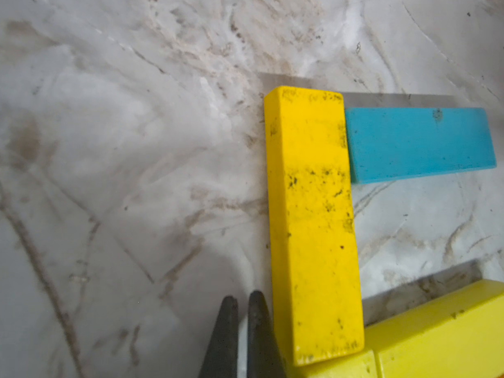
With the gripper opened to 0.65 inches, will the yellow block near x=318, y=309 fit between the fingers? no
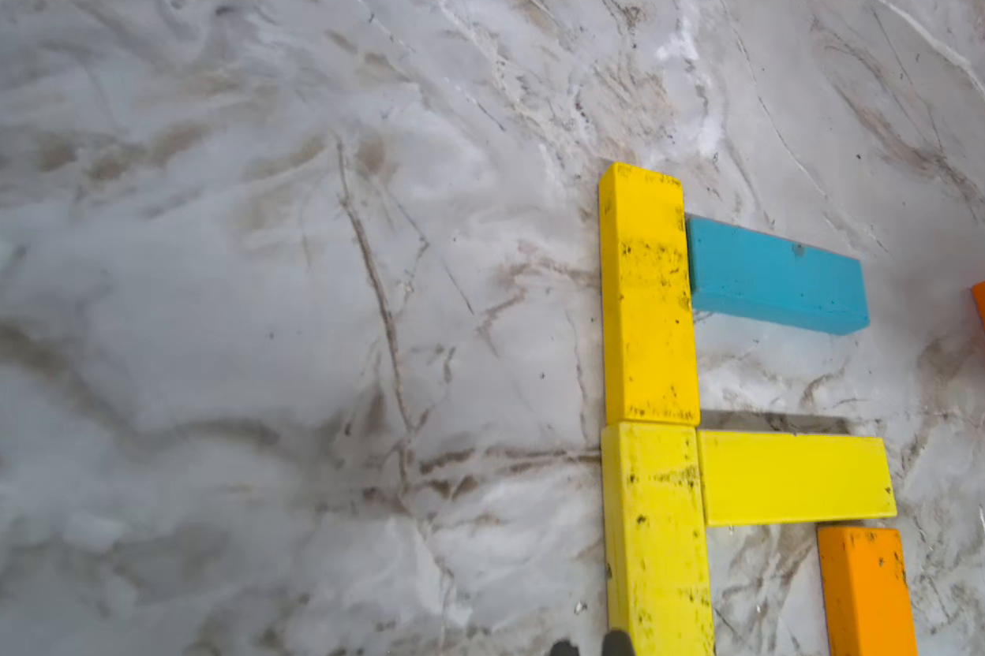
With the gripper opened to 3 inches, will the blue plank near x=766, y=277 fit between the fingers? yes
